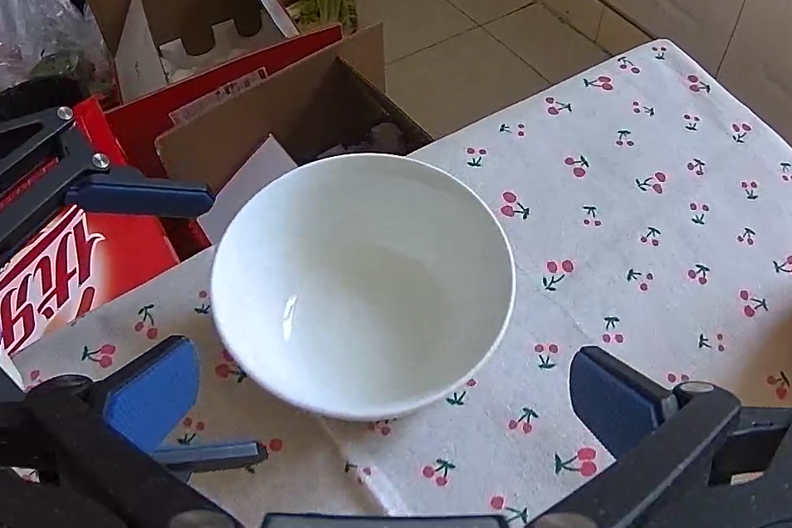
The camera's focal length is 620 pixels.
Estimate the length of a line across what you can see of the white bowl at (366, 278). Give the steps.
Real span ≈ 11.0 cm
Opposite edges: (212, 287), (514, 287)
Span in pixels = 514 - 212 = 302 px
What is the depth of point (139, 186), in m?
0.223
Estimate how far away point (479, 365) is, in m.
0.199
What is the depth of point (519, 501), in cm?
21.8
